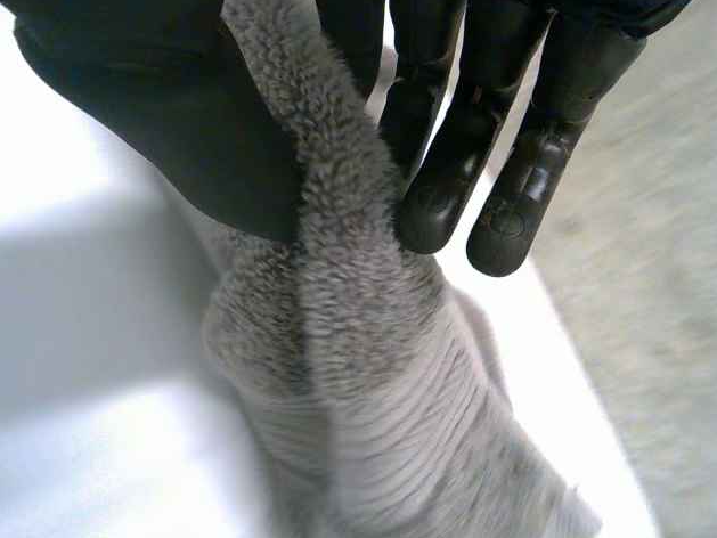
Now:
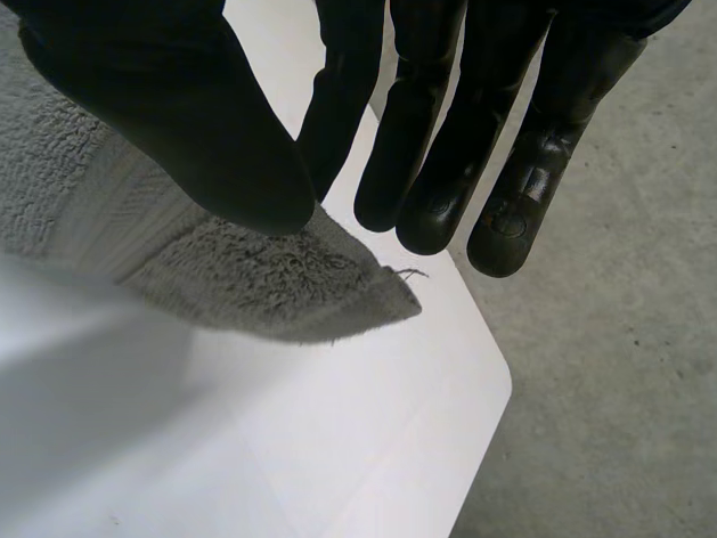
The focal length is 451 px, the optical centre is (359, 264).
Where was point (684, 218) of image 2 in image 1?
out of view
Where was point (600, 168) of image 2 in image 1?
out of view
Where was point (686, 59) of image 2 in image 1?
out of view
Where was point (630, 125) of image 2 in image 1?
out of view
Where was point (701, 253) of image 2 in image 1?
out of view
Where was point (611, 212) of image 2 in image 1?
out of view
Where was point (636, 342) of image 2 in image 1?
out of view
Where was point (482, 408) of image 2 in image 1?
out of view
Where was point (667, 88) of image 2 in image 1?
out of view
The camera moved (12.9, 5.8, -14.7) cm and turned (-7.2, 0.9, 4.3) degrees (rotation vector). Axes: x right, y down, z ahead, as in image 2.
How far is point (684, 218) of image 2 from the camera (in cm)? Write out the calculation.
Match in image 1: out of view, so can't triangulate
Depth ~ 63.0 cm
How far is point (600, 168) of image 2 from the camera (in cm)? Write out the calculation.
Match in image 1: out of view, so can't triangulate
Depth ~ 66.4 cm
